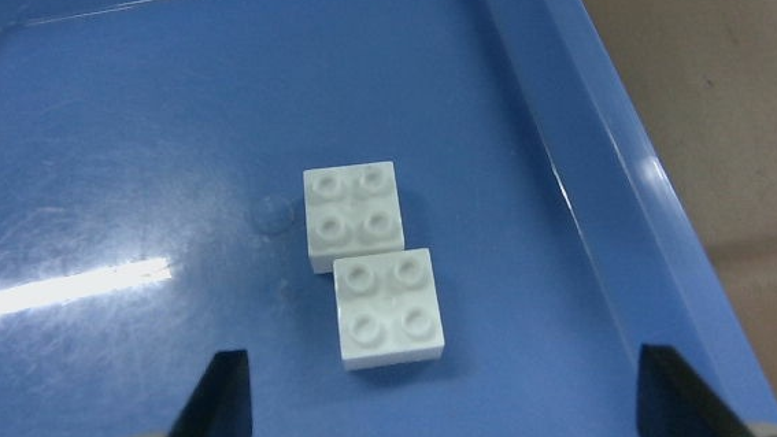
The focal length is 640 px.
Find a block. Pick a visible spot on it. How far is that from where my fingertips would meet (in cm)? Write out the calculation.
Where the fingertips would meet: at (440, 363), depth ≈ 16.0 cm
Block: at (385, 291), depth ≈ 20.1 cm
Forward = object depth - fingertip depth = 20.1 - 16.0 = 4.1 cm
Right of the fingertips ≈ -1.4 cm
Down from the fingertips ≈ -0.8 cm
Straight-line distance = sqrt(forward^2 + right^2 + down^2) = sqrt(4.1^2 + (-1.4)^2 + (-0.8)^2) = 4.4 cm
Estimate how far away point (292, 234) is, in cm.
22.9
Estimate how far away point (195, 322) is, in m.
0.21
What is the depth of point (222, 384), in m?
0.13
